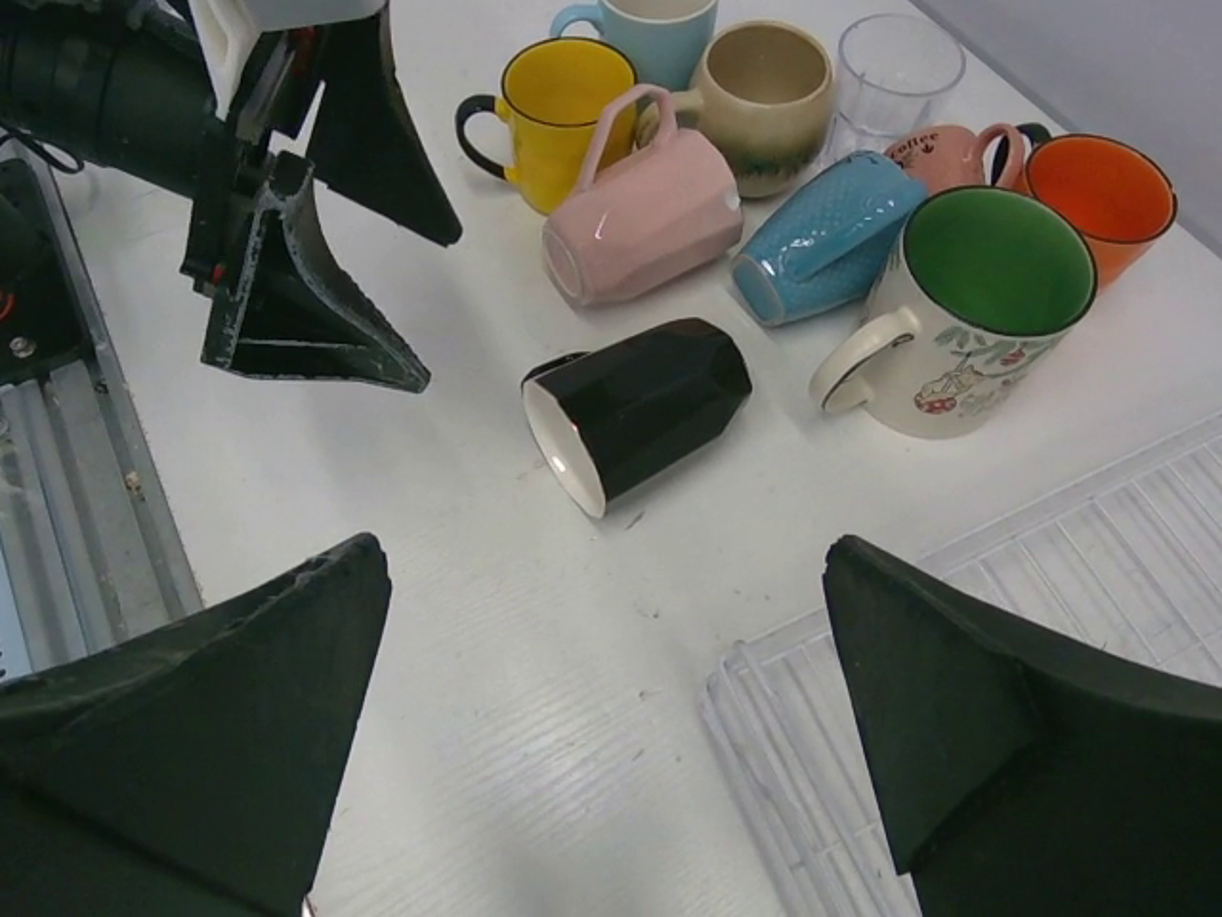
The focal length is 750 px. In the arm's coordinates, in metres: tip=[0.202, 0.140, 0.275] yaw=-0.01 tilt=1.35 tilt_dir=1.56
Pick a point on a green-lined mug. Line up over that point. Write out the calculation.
Green-lined mug: at (986, 281)
Where the gripper would land: (607, 725)
Gap right in the picture ~ 0.222 m
Gap up in the picture ~ 0.242 m
Picture right, in the arm's axes = (cos(yaw), sin(yaw)) = (cos(-0.01), sin(-0.01)) = (1.000, -0.010)
Picture up, in the arm's axes = (-sin(yaw), cos(yaw)) = (0.010, 1.000)
Move = gap right * picture right + gap up * picture up = 0.222 * (1.000, -0.010) + 0.242 * (0.010, 1.000) = (0.224, 0.240) m
Target = tip + move = (0.202, 0.140) + (0.224, 0.240) = (0.426, 0.380) m
Length of the move = sqrt(0.224**2 + 0.240**2) = 0.328 m
Lined up already (within 0.02 m)? 0.328 >= 0.02, so no
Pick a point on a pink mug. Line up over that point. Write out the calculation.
Pink mug: at (642, 220)
Where the gripper would land: (607, 725)
Gap right in the picture ~ 0.018 m
Gap up in the picture ~ 0.278 m
Picture right, in the arm's axes = (cos(yaw), sin(yaw)) = (cos(-0.01), sin(-0.01)) = (1.000, -0.010)
Picture up, in the arm's axes = (-sin(yaw), cos(yaw)) = (0.010, 1.000)
Move = gap right * picture right + gap up * picture up = 0.018 * (1.000, -0.010) + 0.278 * (0.010, 1.000) = (0.021, 0.278) m
Target = tip + move = (0.202, 0.140) + (0.021, 0.278) = (0.223, 0.418) m
Length of the move = sqrt(0.021**2 + 0.278**2) = 0.279 m
Lined up already (within 0.02 m)? 0.279 >= 0.02, so no
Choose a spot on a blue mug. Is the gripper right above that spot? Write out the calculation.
Blue mug: at (821, 249)
Where the gripper would land: (607, 725)
Gap right in the picture ~ 0.124 m
Gap up in the picture ~ 0.259 m
Picture right, in the arm's axes = (cos(yaw), sin(yaw)) = (cos(-0.01), sin(-0.01)) = (1.000, -0.010)
Picture up, in the arm's axes = (-sin(yaw), cos(yaw)) = (0.010, 1.000)
Move = gap right * picture right + gap up * picture up = 0.124 * (1.000, -0.010) + 0.259 * (0.010, 1.000) = (0.127, 0.258) m
Target = tip + move = (0.202, 0.140) + (0.127, 0.258) = (0.329, 0.398) m
Length of the move = sqrt(0.127**2 + 0.258**2) = 0.288 m
Lined up (within 0.02 m)? 0.288 >= 0.02, so no
